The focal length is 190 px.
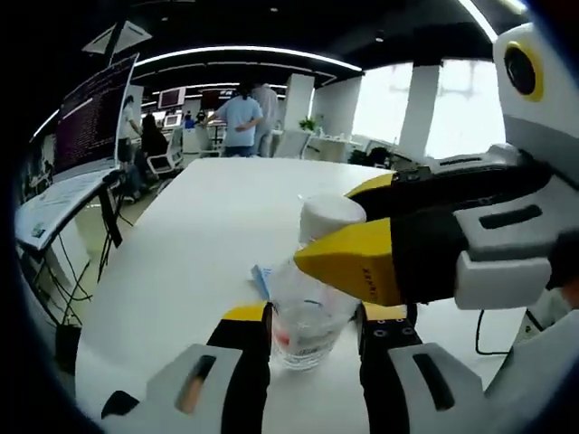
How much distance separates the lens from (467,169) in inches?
2.68

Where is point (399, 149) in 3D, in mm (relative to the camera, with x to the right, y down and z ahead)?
(1641, -1307, 2963)

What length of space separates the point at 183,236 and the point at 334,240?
1.188 ft

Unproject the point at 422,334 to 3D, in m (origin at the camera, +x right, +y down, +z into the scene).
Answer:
(0.162, 0.157, 0.201)

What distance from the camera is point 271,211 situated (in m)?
0.466

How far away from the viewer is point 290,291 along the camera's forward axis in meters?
0.103

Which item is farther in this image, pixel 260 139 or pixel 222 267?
pixel 260 139

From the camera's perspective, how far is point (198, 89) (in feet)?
14.363

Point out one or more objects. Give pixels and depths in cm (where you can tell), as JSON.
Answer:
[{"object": "clear plastic bottle", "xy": [308, 339]}, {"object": "small blue packet", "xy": [261, 277], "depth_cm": 24.9}, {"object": "black cable", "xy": [478, 331]}, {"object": "white table", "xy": [199, 236], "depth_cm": 33.5}, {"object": "large monitor", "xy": [90, 117]}, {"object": "white cap", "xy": [327, 215], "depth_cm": 8.1}]

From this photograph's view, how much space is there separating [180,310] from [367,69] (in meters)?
5.192

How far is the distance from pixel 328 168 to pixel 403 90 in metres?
3.250

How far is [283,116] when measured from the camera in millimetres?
5112

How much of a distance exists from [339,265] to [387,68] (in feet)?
15.291

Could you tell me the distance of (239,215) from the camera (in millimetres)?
426

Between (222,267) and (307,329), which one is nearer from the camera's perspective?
(307,329)

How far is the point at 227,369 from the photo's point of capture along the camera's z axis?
0.153 feet

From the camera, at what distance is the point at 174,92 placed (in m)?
2.015

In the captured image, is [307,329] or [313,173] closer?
[307,329]
